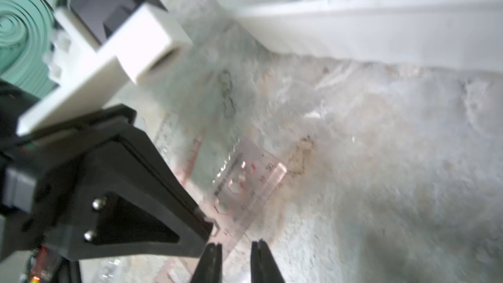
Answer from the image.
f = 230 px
My fingers need to get to the white storage box @ column 467, row 13. Left or right, up or down, forward or back, by how much each? Roughly is fine.
8 cm right, 8 cm up and 3 cm forward to get there.
